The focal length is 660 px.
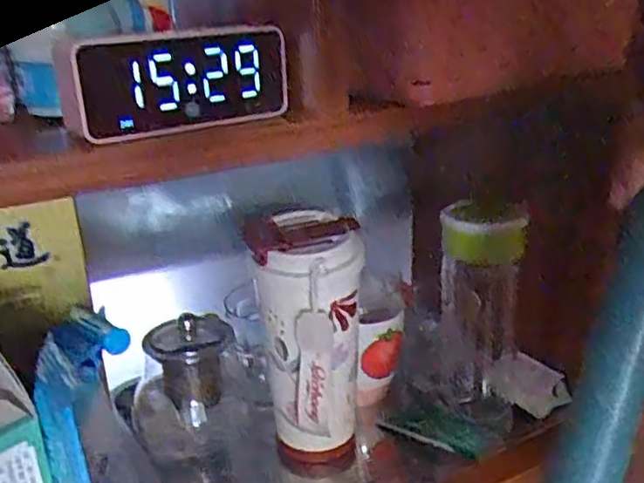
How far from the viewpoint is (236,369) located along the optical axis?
1.993 feet

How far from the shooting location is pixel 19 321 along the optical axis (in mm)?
464

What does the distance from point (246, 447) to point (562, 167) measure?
368mm

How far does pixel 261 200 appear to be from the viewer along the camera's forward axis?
65.1 centimetres

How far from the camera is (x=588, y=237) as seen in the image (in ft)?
1.810

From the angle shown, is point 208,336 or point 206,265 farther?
point 206,265

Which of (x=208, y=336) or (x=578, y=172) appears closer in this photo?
(x=578, y=172)

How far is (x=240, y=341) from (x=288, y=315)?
0.132 m

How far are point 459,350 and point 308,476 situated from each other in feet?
0.606

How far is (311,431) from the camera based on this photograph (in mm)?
506

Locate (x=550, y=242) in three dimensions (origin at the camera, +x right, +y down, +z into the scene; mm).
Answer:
(185, 1, 539)

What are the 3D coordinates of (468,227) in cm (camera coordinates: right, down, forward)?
(11.2, -1.0, 50.7)

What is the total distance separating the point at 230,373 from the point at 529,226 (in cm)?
29.2

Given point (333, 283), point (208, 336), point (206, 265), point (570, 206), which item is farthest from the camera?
point (206, 265)

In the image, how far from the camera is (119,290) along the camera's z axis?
0.657 meters

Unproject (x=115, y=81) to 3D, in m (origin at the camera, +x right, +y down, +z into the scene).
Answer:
(-0.105, -0.081, 0.337)

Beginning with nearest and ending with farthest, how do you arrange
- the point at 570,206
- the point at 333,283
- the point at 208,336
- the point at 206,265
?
the point at 333,283, the point at 570,206, the point at 208,336, the point at 206,265

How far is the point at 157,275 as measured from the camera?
655 millimetres

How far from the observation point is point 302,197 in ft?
2.225

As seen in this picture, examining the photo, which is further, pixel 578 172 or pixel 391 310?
pixel 391 310

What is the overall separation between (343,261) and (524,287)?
0.174 m

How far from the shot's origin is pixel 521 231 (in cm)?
52.2

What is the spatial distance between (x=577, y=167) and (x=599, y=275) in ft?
0.372
